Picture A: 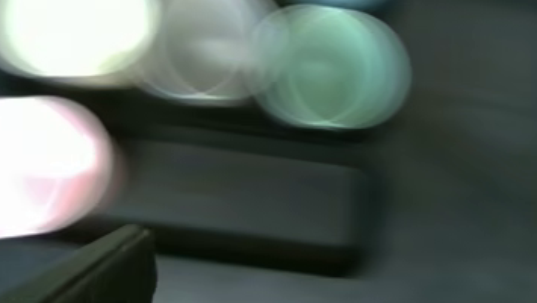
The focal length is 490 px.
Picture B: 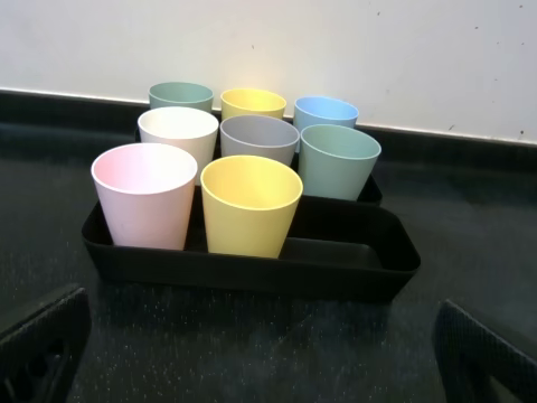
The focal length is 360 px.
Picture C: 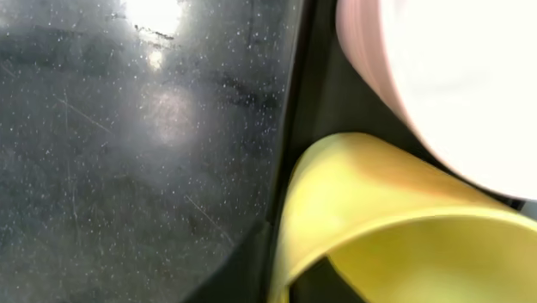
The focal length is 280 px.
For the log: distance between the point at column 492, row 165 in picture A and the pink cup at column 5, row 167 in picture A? The direct distance between the point at column 492, row 165 in picture A and the pink cup at column 5, row 167 in picture A works out to 361 millimetres.
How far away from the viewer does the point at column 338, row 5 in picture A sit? From the look of it, the point at column 338, row 5 in picture A is 329 millimetres from the camera.
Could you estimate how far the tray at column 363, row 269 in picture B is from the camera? Relative to the camera, the tray at column 363, row 269 in picture B sits at a depth of 281 millimetres.
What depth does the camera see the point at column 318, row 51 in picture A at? From the look of it, the point at column 318, row 51 in picture A is 313 millimetres from the camera.
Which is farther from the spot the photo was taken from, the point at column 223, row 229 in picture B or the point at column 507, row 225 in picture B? Of the two, the point at column 223, row 229 in picture B and the point at column 507, row 225 in picture B, the farther is the point at column 507, row 225 in picture B.
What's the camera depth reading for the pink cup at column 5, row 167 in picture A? Looking through the camera, the pink cup at column 5, row 167 in picture A is about 342 millimetres away.
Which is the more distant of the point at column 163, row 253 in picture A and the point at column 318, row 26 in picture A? Comparing how far the point at column 163, row 253 in picture A and the point at column 318, row 26 in picture A are from the camera, the farther is the point at column 163, row 253 in picture A.
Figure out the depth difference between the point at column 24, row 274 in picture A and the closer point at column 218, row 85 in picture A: The front-to-back separation from the point at column 218, row 85 in picture A back to the point at column 24, row 274 in picture A is 49 millimetres.
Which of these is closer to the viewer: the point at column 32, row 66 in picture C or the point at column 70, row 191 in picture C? Looking at the point at column 32, row 66 in picture C and the point at column 70, row 191 in picture C, what sits nearer the lens is the point at column 32, row 66 in picture C.
